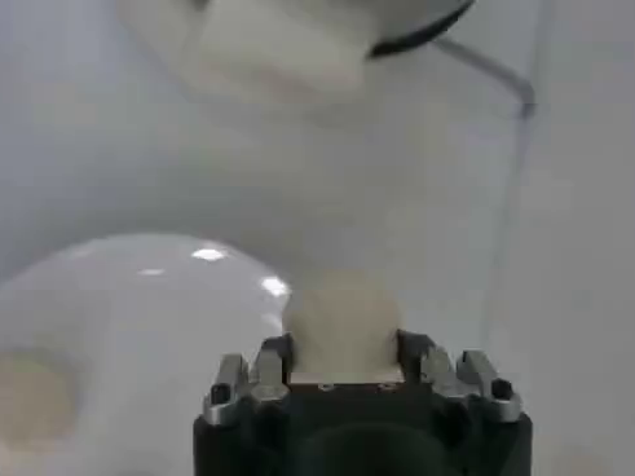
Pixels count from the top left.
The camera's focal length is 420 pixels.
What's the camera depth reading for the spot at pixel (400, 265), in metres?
Approximately 0.431 meters
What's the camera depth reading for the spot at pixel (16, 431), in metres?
Approximately 0.312 meters
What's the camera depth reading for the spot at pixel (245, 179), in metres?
Approximately 0.383 meters
